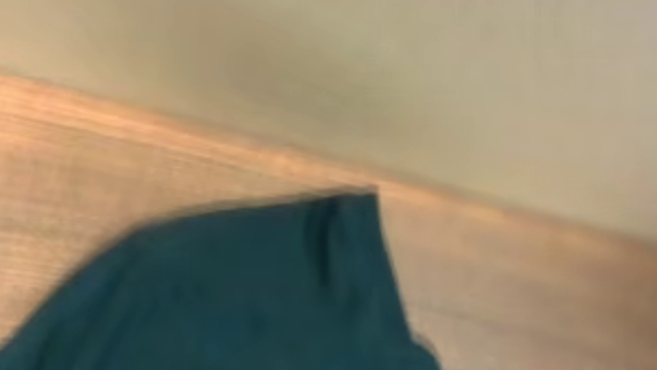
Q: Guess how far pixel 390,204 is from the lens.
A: Looks like 49.4 cm.
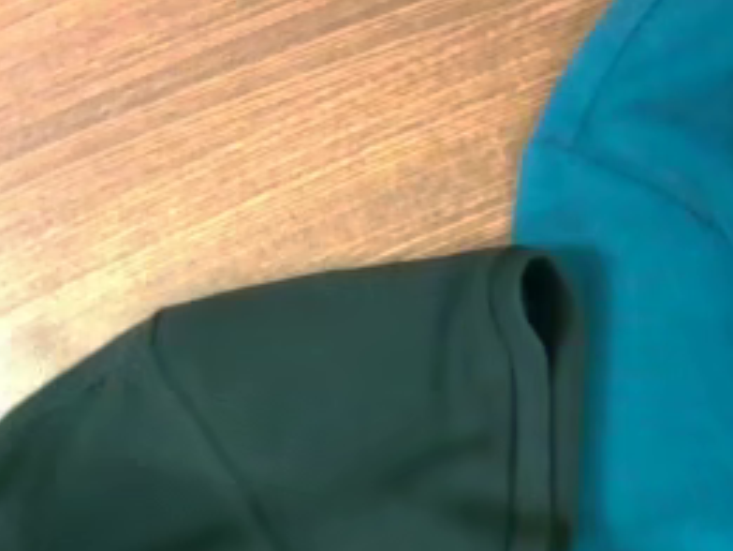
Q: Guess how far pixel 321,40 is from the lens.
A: Looks like 39.9 cm.
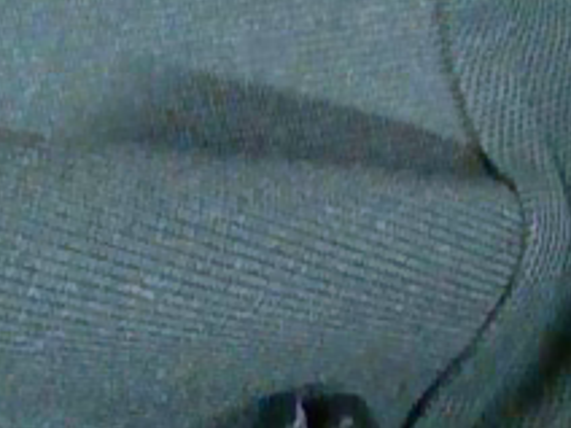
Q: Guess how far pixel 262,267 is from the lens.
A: Looks like 9.0 cm.
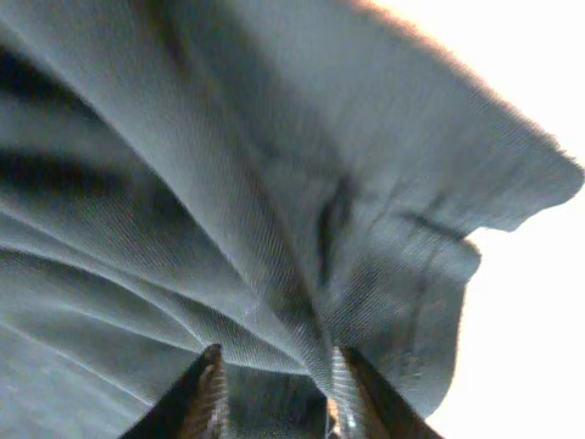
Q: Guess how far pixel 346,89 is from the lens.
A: Looks like 10.4 cm.
